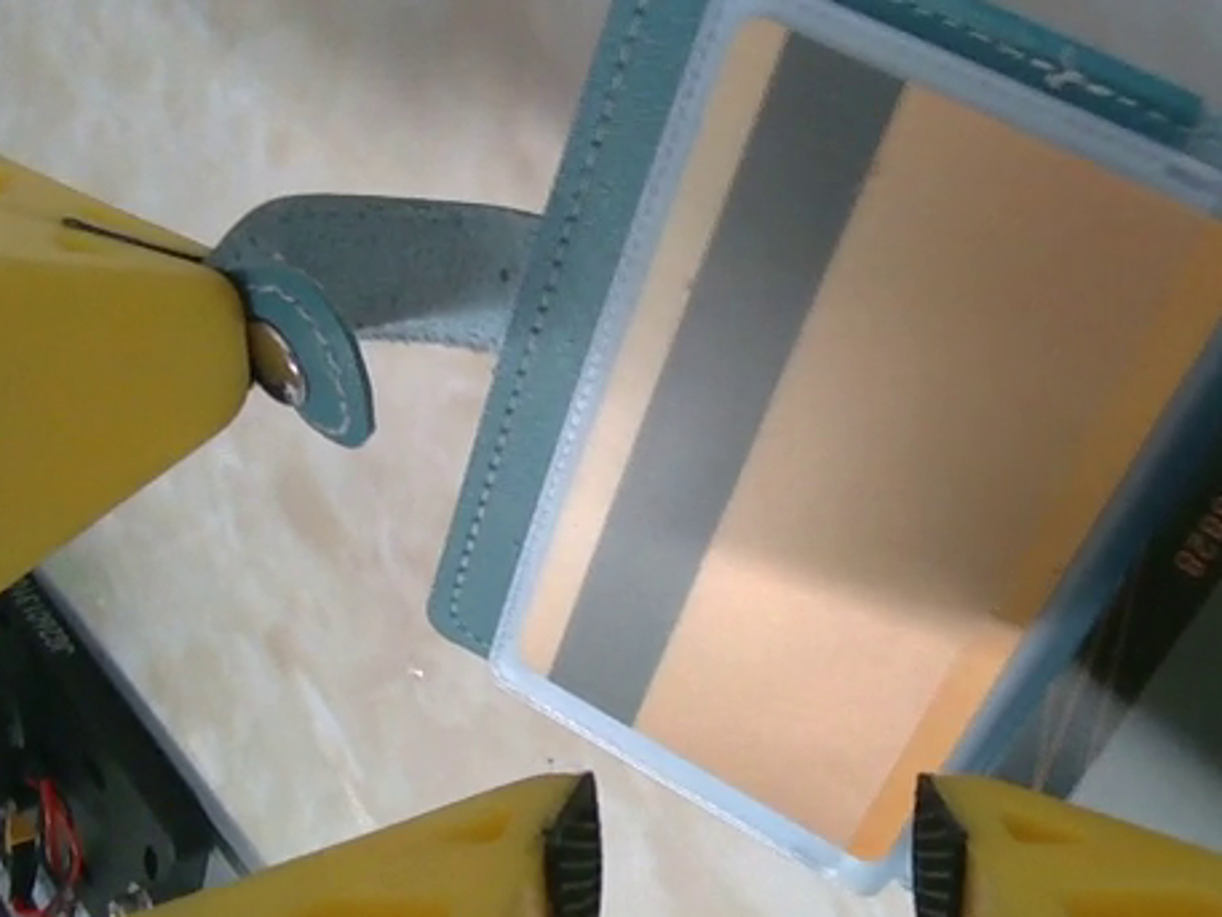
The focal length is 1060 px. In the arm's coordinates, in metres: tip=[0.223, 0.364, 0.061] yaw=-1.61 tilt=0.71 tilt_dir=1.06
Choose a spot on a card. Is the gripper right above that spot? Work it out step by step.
Card: at (907, 343)
Going straight down, the gripper lands at: (926, 709)
Error right in the picture ≈ -0.001 m
Error up in the picture ≈ 0.041 m
Picture right, in the arm's axes = (cos(yaw), sin(yaw)) = (cos(-1.61), sin(-1.61)) = (-0.039, -0.999)
Picture up, in the arm's axes = (-sin(yaw), cos(yaw)) = (0.999, -0.039)
Move = error right × picture right + error up × picture up = -0.001 × (-0.039, -0.999) + 0.041 × (0.999, -0.039) = (0.041, -0.001) m
Goal = tip + move = (0.223, 0.364) + (0.041, -0.001) = (0.264, 0.363) m
Length of the move = √(0.041² + (-0.001)²) = 0.041 m
Lined up (within 0.02 m)? 0.041 ≥ 0.02, so no
